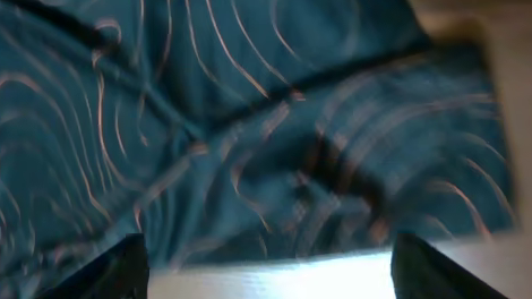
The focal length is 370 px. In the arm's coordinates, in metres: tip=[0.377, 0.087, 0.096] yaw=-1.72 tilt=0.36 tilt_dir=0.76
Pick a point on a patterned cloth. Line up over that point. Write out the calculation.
Patterned cloth: pixel (188, 88)
Spot straight below the gripper: (324, 153)
Offset right in the picture ~ -0.079 m
Offset up in the picture ~ 0.032 m
Picture right, in the arm's axes = (cos(yaw), sin(yaw)) = (cos(-1.72), sin(-1.72)) = (-0.149, -0.989)
Picture up, in the arm's axes = (-sin(yaw), cos(yaw)) = (0.989, -0.149)
Move = offset right * picture right + offset up * picture up = -0.079 * (-0.149, -0.989) + 0.032 * (0.989, -0.149) = (0.043, 0.073) m
New position = tip + move = (0.377, 0.087) + (0.043, 0.073) = (0.420, 0.160) m
Length of the move = sqrt(0.043**2 + 0.073**2) = 0.085 m
Lined up before the move (within 0.02 m)? 0.085 >= 0.02, so no
